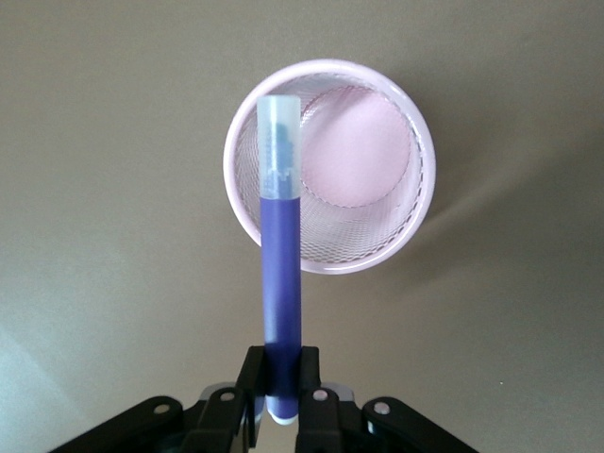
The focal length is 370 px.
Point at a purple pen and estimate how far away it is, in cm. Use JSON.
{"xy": [280, 275], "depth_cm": 14.1}
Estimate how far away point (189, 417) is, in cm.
11.4
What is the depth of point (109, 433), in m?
0.098
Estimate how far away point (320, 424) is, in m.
0.099
